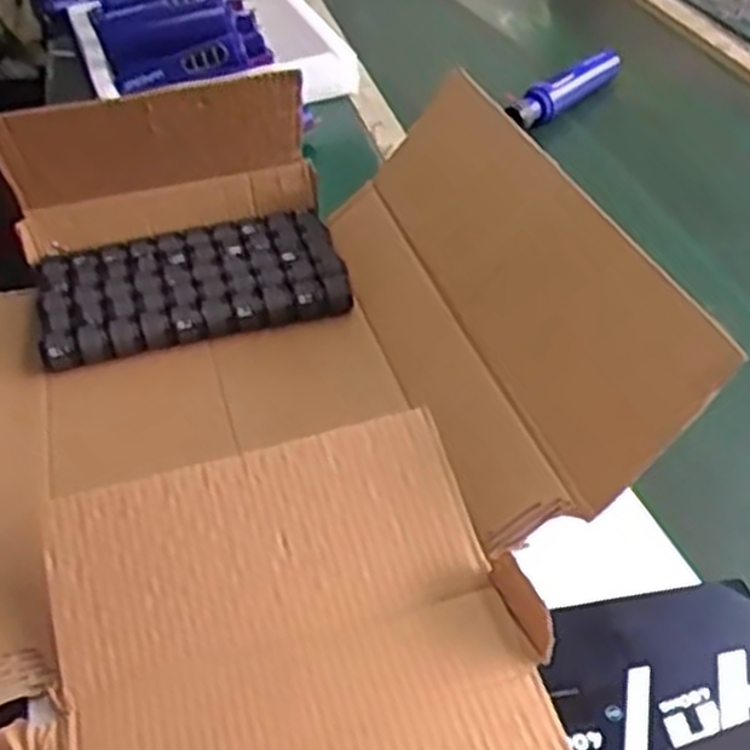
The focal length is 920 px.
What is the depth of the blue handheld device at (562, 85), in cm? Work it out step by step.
Edges: (513, 119), (618, 54)
Actual size: about 14.2 cm
Size in pixels = sqrt((618 - 513)^2 + (119 - 54)^2) = 123 px
Depth = focal length * actual size / size in pixels = 920 * 14.2 / 123 = 106.2 cm
